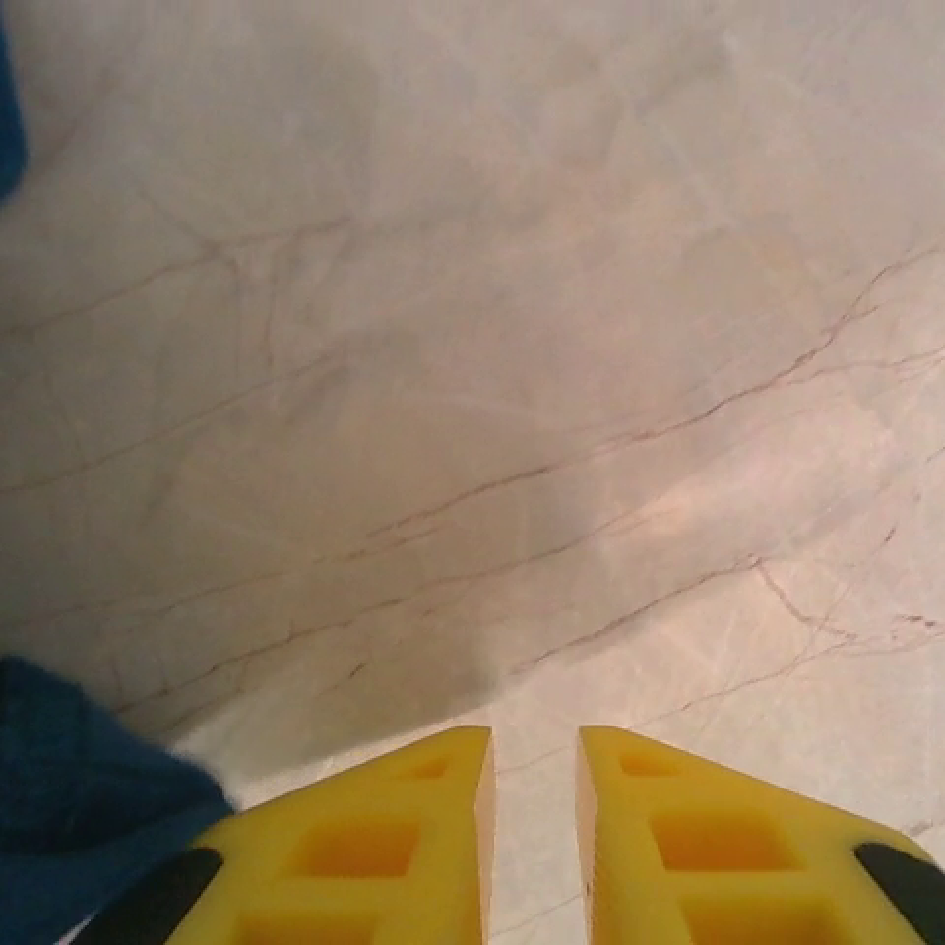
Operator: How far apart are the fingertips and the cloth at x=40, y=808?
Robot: It's 0.052 metres.
